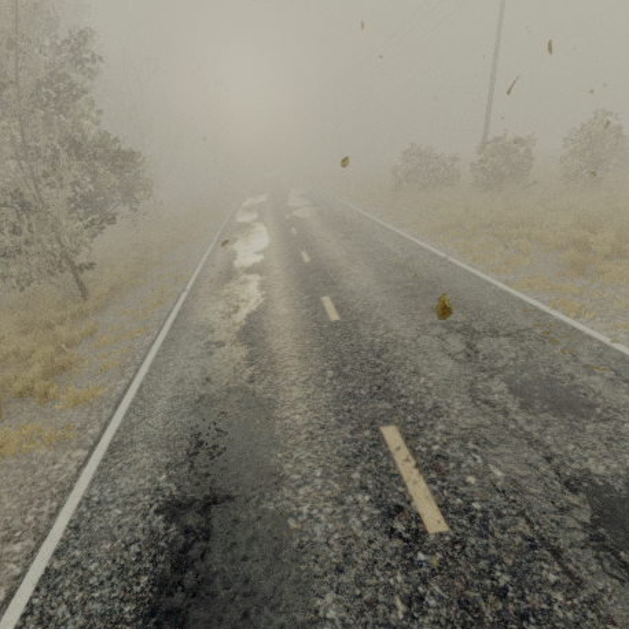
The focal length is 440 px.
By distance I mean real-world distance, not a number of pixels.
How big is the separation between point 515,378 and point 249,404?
3.52m

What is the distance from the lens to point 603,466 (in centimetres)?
445

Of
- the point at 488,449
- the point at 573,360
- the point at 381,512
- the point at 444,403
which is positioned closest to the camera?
the point at 381,512

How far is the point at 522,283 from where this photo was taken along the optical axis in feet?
31.1

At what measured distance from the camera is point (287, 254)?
47.3ft

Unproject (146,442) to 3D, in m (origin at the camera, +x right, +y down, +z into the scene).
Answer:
(-2.20, 1.65, 5.62)

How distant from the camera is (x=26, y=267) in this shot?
37.0 feet

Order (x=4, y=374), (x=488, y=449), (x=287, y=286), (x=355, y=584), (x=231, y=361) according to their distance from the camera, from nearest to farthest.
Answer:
(x=355, y=584) < (x=488, y=449) < (x=231, y=361) < (x=4, y=374) < (x=287, y=286)

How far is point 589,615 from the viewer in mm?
3203

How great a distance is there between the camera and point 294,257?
13906 millimetres

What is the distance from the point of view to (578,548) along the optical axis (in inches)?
144

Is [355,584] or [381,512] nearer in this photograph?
[355,584]

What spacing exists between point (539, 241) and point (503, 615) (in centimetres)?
1173

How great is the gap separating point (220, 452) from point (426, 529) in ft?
7.95

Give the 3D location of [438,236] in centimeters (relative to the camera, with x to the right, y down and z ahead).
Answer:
(413, -268, 1522)

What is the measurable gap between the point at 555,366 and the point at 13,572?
22.0 feet

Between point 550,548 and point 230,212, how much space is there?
29.2 metres

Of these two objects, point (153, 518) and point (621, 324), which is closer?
point (153, 518)

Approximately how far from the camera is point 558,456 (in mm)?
4606

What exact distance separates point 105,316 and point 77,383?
4.10m

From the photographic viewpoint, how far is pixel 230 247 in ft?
56.7

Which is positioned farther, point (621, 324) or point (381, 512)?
point (621, 324)

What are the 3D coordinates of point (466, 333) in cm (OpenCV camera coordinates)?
(242, 27, 744)
